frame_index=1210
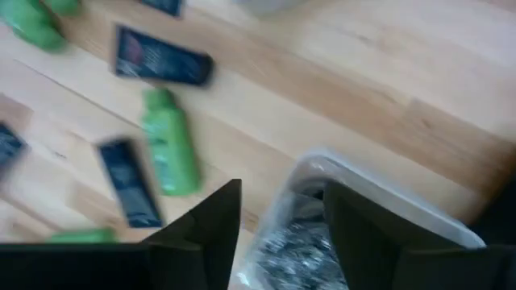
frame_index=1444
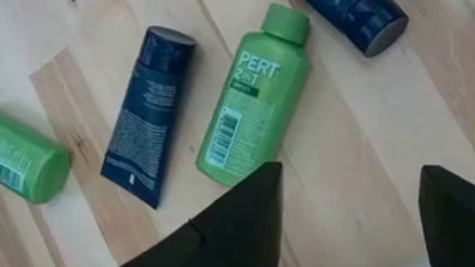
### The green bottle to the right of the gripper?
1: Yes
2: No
2

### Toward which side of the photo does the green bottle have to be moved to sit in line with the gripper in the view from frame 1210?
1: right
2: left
1

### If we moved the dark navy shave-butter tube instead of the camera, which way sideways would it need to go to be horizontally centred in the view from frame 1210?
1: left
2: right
2

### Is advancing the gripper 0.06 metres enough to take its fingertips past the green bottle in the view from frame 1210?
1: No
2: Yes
1

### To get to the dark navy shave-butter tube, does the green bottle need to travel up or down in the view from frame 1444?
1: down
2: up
1

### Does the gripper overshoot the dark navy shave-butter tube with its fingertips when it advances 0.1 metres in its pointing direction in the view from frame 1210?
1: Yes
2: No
2

